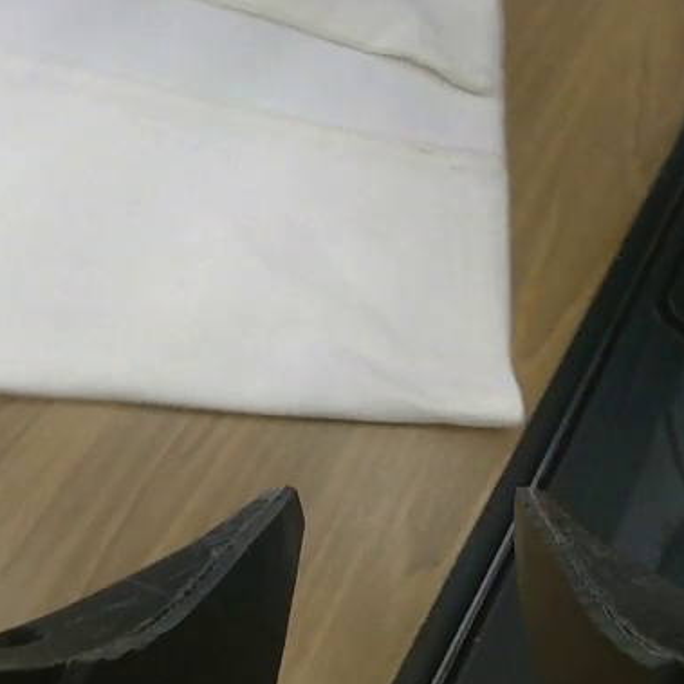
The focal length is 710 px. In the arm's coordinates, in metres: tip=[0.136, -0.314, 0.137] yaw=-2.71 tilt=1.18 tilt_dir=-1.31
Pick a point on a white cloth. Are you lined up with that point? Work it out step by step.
White cloth: at (134, 190)
Spot straight below the gripper: (292, 549)
Offset right in the picture ≈ -0.067 m
Offset up in the picture ≈ 0.132 m
Picture right, in the arm's axes = (cos(yaw), sin(yaw)) = (cos(-2.71), sin(-2.71)) = (-0.908, -0.418)
Picture up, in the arm's axes = (-sin(yaw), cos(yaw)) = (0.418, -0.908)
Move = offset right × picture right + offset up × picture up = -0.067 × (-0.908, -0.418) + 0.132 × (0.418, -0.908) = (0.116, -0.092) m
New position = tip + move = (0.136, -0.314) + (0.116, -0.092) = (0.252, -0.406) m
Distance to move = √(0.116² + (-0.092)²) = 0.148 m
Lined up (within 0.02 m)? 0.148 ≥ 0.02, so no
